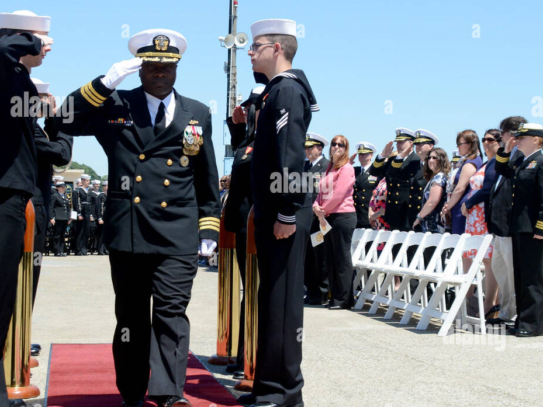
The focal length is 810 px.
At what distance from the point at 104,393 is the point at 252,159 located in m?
1.90

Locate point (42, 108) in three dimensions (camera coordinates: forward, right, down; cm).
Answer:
(509, -143, -59)

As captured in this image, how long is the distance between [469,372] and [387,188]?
6383mm

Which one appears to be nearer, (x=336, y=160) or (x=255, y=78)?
(x=255, y=78)

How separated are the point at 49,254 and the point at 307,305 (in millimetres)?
14638

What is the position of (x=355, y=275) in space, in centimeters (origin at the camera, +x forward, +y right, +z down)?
(1236, 129, 112)

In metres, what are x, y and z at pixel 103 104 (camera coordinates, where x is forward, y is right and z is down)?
(4.82, -0.99, -0.58)

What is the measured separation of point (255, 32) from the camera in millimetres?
5656

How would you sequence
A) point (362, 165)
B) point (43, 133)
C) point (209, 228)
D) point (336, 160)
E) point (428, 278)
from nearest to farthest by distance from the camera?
point (209, 228), point (43, 133), point (428, 278), point (336, 160), point (362, 165)

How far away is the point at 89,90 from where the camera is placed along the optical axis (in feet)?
15.6

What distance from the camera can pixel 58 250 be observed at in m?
23.8

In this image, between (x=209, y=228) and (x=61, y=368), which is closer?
(x=209, y=228)

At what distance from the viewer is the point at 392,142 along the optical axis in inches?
512

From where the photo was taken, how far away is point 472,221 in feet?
33.2

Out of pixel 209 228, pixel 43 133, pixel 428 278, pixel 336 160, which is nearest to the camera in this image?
pixel 209 228

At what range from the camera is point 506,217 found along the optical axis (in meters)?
9.22

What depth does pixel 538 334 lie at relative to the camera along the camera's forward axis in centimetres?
874

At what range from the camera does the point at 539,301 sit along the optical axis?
28.3 feet

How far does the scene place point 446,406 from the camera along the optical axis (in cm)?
530

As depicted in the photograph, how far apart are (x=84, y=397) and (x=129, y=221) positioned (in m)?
1.52

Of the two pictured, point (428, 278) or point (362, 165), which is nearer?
point (428, 278)

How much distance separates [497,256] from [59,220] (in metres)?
16.3

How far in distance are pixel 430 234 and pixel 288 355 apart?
512 cm
